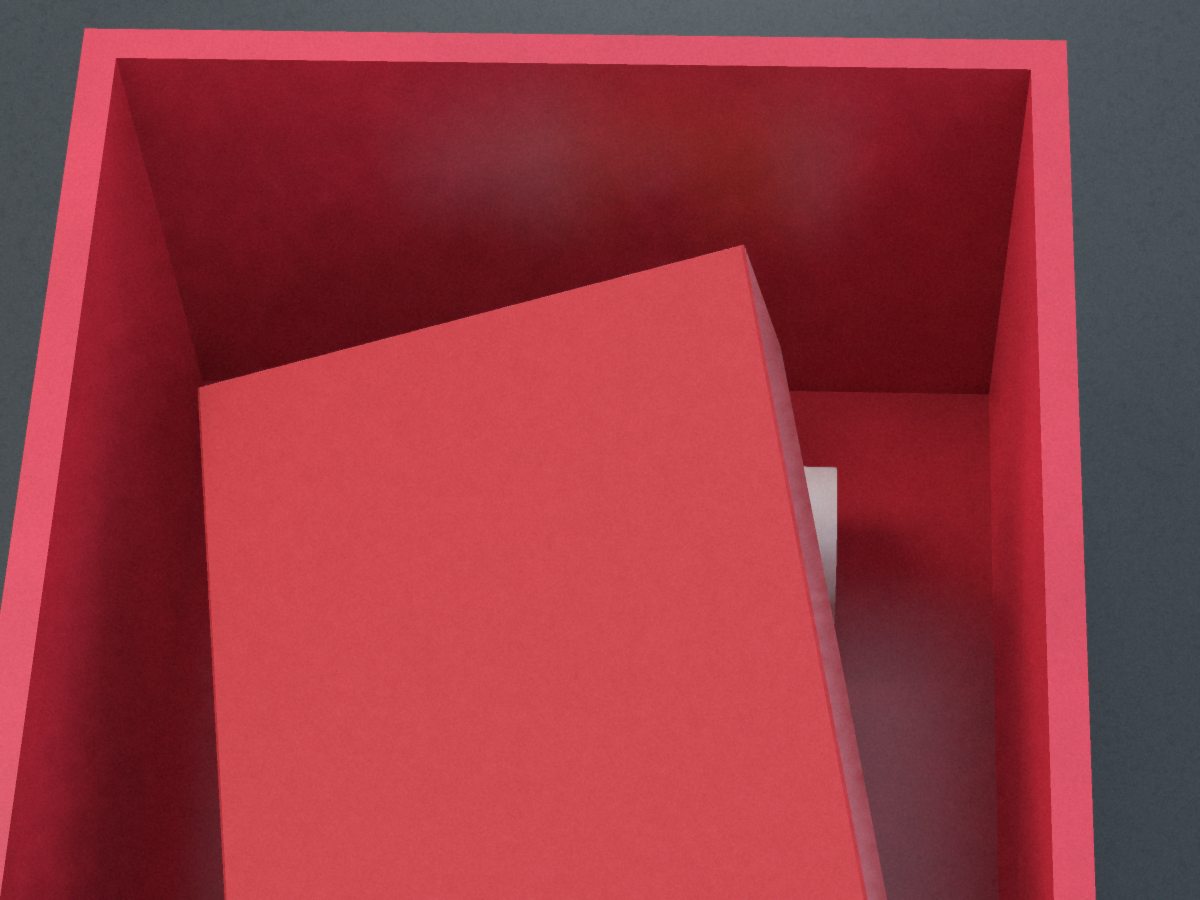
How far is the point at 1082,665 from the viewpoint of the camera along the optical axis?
0.790m

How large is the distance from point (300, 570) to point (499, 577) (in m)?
0.053

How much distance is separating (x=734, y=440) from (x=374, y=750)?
0.382ft

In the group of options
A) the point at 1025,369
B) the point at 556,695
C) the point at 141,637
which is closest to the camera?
the point at 556,695

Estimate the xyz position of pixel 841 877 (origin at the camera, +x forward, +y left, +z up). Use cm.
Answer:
(74.3, -5.4, -9.5)

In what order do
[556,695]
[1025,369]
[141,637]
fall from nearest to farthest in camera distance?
[556,695], [1025,369], [141,637]

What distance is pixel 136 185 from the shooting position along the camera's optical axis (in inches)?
36.21

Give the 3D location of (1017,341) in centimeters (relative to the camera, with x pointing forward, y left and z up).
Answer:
(90.6, -11.3, 2.9)

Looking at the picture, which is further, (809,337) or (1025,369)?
(809,337)

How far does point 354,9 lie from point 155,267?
0.612ft

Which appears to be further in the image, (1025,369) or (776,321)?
(776,321)

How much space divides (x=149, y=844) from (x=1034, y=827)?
0.895 feet

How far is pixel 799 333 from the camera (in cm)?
99.5

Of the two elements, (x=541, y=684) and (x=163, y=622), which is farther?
(x=163, y=622)

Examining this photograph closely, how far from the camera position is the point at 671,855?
758mm

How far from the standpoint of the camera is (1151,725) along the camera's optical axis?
96.8 cm

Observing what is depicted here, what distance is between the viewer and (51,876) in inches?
32.53

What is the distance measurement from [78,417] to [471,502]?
0.104 m

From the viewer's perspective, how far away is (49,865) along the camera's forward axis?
0.824 m

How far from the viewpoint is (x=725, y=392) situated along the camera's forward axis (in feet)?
2.725

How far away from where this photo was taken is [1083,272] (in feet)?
3.428

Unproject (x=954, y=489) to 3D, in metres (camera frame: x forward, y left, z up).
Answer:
(1.005, -0.106, -0.012)

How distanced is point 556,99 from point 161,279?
0.453 feet
